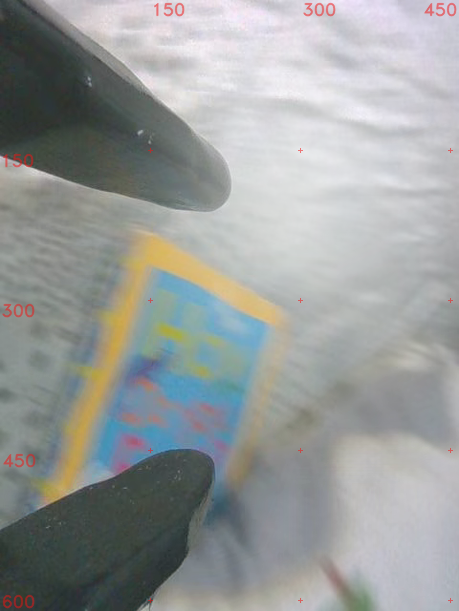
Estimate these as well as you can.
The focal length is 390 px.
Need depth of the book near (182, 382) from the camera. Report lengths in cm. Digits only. 22.4
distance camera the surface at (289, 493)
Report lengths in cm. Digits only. 27.6
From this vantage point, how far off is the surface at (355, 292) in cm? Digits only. 38.3
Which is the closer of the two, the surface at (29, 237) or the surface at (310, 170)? surface at (29, 237)
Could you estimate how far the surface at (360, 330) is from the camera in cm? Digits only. 40.4
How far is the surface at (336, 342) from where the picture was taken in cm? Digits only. 36.9
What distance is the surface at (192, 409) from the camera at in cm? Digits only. 23.2
